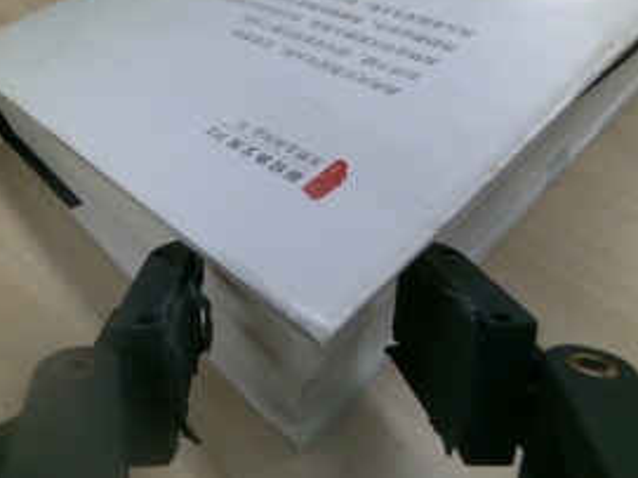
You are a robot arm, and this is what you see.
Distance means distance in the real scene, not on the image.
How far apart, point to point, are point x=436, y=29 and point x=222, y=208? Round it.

approx. 7 cm

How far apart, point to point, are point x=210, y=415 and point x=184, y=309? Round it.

approx. 6 cm

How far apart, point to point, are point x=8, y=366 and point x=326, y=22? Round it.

approx. 12 cm

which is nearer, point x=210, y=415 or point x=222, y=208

point x=222, y=208

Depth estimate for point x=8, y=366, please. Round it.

approx. 13 cm

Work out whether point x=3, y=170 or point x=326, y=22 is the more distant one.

point x=3, y=170

